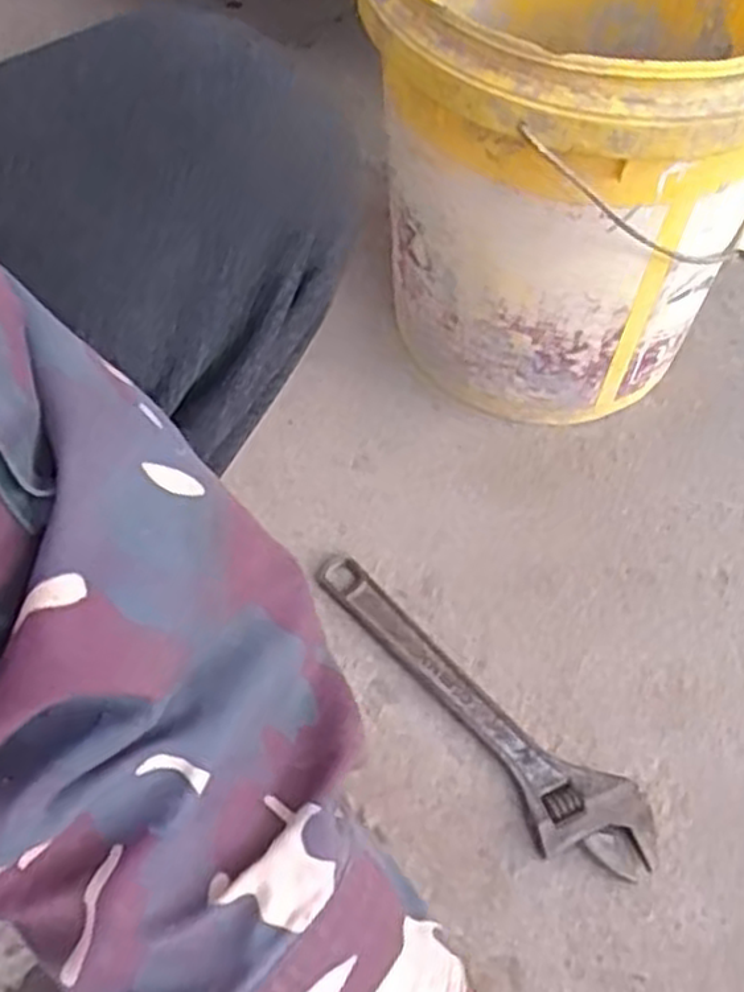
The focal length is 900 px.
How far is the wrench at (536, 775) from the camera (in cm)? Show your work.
Edges: (315, 579), (655, 852)
True size parallel to the image plane ~ 29.8 cm
Size in pixels = sqrt((655 - 315)**2 + (852 - 579)**2) = 436 px
Depth = focal length * true size / size in pixels = 900 * 29.8 / 436 = 61.5 cm
